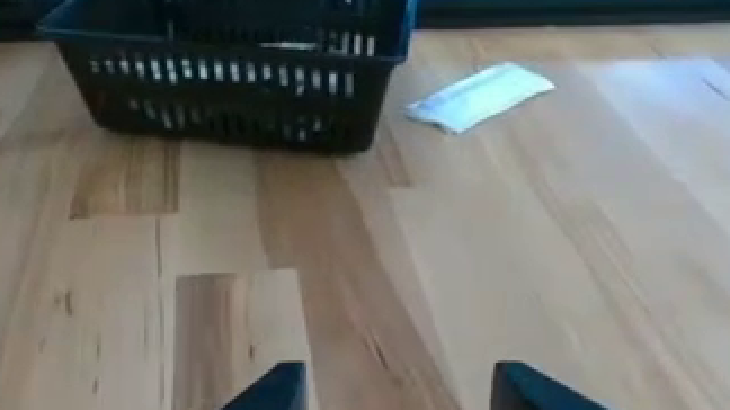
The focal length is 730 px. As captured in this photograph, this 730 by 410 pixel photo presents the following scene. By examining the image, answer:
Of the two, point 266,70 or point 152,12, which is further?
point 152,12

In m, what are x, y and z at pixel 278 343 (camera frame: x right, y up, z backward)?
(-0.029, -0.046, -0.239)

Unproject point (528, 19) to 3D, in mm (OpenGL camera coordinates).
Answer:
(104, 118, -480)

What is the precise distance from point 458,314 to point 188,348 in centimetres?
9.3

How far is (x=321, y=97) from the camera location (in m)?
0.317

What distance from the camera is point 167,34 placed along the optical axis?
411 millimetres

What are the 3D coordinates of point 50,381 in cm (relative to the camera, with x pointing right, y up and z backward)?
(-9.8, -5.5, -22.0)

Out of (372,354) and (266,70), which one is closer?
(372,354)

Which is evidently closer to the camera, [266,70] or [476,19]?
[266,70]

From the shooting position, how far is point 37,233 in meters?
0.281

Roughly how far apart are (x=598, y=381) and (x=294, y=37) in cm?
26.0

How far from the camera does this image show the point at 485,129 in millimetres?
367

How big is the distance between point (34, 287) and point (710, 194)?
11.09 inches

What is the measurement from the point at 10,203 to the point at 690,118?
33.0 cm

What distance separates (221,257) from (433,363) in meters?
0.092

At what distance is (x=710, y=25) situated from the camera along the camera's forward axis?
494 millimetres

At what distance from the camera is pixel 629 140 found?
363 mm

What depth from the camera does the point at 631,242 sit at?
0.967 ft

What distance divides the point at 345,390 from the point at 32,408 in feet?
0.311

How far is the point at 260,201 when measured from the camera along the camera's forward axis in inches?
12.06

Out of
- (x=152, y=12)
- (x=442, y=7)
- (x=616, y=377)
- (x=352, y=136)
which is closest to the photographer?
(x=616, y=377)

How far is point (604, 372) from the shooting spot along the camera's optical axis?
236 mm

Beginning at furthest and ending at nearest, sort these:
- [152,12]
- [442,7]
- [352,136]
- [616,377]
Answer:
[442,7]
[152,12]
[352,136]
[616,377]
